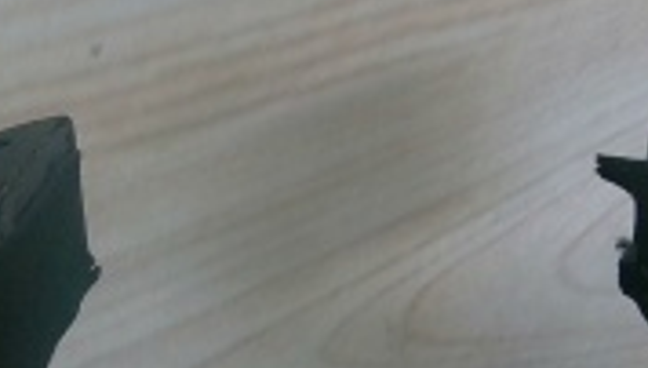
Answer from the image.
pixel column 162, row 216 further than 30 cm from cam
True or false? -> False
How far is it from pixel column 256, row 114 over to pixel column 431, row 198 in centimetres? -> 3.4 cm
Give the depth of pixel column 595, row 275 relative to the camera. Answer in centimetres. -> 14.4 cm
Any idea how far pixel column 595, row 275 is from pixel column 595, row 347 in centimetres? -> 1.4 cm
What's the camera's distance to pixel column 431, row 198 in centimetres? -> 14.1 cm
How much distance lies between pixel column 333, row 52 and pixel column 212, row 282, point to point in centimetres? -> 4.6 cm
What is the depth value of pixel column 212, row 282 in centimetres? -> 14.0 cm
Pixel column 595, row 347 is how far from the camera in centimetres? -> 14.5 cm
